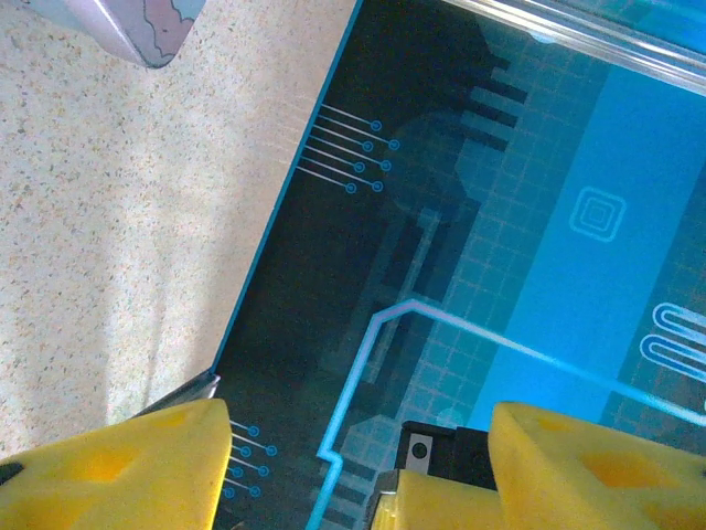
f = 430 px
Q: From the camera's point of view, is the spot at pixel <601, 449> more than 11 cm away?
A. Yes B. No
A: B. No
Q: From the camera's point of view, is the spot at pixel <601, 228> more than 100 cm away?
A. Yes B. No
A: B. No
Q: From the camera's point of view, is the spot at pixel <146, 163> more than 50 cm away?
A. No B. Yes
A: A. No
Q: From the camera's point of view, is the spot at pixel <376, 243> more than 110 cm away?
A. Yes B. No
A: B. No
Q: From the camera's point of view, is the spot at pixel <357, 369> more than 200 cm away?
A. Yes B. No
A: B. No
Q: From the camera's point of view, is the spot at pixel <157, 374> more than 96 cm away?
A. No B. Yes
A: A. No
